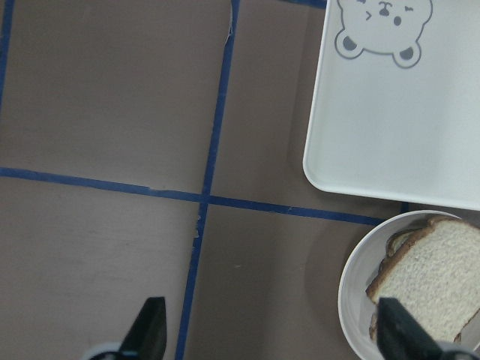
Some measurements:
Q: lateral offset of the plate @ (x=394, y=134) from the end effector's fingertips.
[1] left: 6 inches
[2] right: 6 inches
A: 2
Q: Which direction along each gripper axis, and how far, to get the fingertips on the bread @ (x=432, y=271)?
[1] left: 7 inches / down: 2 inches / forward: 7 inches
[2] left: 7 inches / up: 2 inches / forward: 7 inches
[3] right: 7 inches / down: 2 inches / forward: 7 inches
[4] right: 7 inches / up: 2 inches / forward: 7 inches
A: 3
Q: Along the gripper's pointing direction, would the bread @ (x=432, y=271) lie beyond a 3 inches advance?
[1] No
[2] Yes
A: 2
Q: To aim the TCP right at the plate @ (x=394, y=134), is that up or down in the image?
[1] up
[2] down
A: 1
